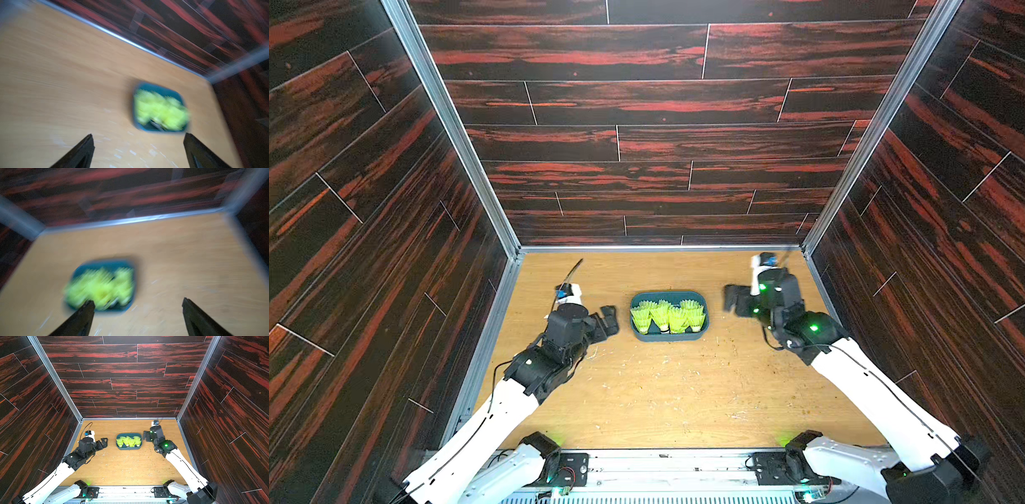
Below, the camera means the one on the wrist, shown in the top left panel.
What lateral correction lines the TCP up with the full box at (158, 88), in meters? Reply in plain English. I need to move sideways to line up with the full box at (158, 88), and the move is 0.092 meters right.
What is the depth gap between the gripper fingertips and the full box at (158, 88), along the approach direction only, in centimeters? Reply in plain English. Ignoring sideways offset, the full box at (158, 88) is ahead of the fingertips along the tool axis by 28.5 centimeters.
